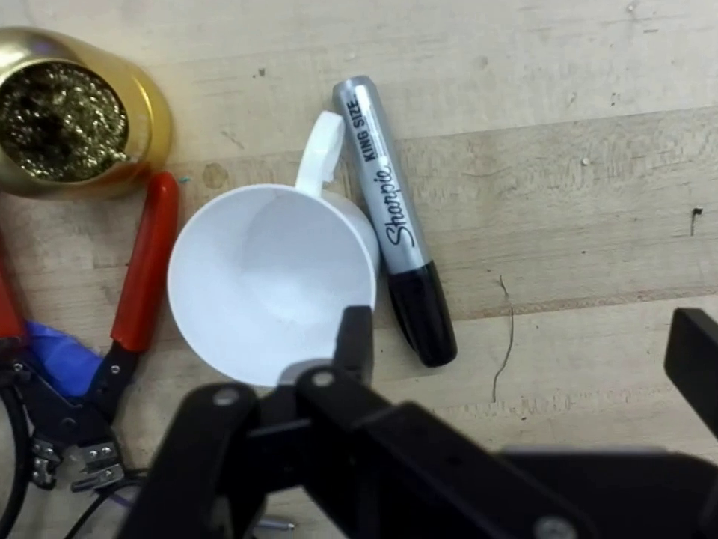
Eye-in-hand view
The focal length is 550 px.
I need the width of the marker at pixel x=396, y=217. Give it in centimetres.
A gripper closing on the marker at pixel x=396, y=217 needs an opening of about 2.0 cm.

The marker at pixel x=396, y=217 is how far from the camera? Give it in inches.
The range from the camera to the marker at pixel x=396, y=217 is 9.8 in.

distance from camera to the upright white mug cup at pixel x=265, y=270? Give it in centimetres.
Relative to the camera, the upright white mug cup at pixel x=265, y=270 sits at a depth of 26.4 cm.

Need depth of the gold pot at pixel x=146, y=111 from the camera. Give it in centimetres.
Relative to the camera, the gold pot at pixel x=146, y=111 sits at a depth of 23.8 cm.

